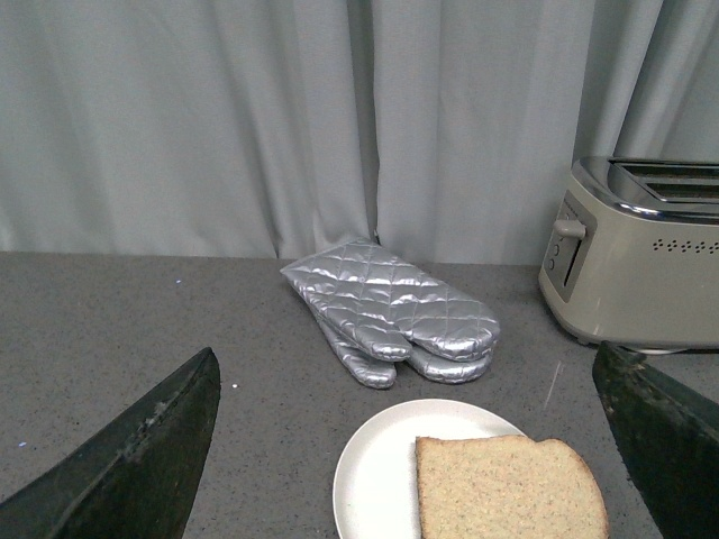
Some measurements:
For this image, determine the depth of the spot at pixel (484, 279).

25.8 inches

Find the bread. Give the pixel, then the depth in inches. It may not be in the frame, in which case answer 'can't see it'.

(506, 489), 14.0 inches

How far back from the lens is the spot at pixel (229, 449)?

15.7 inches

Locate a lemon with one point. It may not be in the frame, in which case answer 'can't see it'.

can't see it

